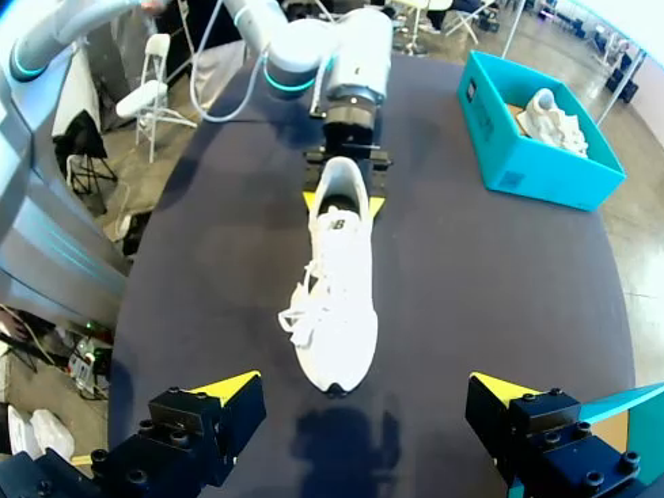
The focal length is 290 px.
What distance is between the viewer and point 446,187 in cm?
47.9

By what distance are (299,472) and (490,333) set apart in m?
0.331

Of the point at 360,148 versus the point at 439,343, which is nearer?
the point at 439,343

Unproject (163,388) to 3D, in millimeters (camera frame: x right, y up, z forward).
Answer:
(-260, -198, 337)

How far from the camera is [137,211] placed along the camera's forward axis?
151.4 centimetres

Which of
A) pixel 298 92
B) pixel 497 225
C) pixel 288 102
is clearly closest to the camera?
pixel 497 225

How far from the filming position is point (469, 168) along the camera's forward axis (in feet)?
1.648

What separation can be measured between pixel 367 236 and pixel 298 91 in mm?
325

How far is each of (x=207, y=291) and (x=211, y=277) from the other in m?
0.022

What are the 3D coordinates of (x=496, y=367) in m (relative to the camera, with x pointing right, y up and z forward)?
(0.229, -0.165, 0.330)

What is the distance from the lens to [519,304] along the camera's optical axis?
0.369 m

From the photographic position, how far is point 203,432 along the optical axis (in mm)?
64

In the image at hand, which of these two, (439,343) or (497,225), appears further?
(497,225)

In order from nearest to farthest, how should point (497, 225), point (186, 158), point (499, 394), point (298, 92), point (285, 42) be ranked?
point (499, 394)
point (285, 42)
point (497, 225)
point (298, 92)
point (186, 158)

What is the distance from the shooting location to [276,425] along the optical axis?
314 mm

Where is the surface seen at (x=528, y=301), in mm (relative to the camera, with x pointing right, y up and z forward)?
(310, -79, 370)

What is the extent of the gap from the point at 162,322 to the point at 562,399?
1.578 ft

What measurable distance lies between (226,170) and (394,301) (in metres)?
0.401

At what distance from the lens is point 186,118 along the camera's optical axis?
6.310 ft

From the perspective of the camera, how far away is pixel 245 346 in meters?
0.367

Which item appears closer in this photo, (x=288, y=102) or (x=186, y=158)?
(x=186, y=158)

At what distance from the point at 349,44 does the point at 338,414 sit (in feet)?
1.785

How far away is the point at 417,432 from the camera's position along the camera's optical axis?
29.9 centimetres
